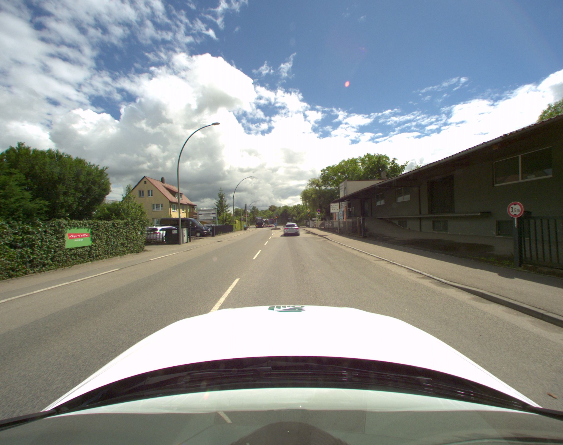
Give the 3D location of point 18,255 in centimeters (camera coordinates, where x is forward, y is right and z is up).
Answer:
(729, -855, -106)

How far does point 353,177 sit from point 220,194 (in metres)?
28.1

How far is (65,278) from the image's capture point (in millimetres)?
7382

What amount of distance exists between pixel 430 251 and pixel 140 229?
603 inches

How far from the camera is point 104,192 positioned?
1064cm

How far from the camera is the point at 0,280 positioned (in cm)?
682

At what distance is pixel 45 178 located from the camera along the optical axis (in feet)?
27.0

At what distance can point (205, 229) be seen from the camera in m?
28.0

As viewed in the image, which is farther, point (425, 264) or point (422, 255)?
point (422, 255)

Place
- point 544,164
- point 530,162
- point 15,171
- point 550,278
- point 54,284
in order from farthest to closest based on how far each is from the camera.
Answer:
1. point 530,162
2. point 544,164
3. point 15,171
4. point 54,284
5. point 550,278

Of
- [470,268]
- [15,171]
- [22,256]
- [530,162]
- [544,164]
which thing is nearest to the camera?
[470,268]

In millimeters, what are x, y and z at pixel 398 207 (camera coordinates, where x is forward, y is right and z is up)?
(21651, 11458, 1491)

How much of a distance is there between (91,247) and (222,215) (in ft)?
101

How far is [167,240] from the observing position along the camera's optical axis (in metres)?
18.3

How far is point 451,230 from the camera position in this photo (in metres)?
14.8

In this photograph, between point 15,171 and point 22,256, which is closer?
point 22,256

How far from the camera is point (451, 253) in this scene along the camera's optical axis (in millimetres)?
8476

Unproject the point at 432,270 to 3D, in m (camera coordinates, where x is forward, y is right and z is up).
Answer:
(6.43, 4.38, -1.39)

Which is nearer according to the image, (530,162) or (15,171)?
(15,171)

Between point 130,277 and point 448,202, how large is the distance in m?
18.6

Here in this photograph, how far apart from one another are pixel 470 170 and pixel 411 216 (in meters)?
6.09

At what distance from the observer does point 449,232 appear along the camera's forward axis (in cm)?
1509

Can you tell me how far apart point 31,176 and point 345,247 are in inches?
562
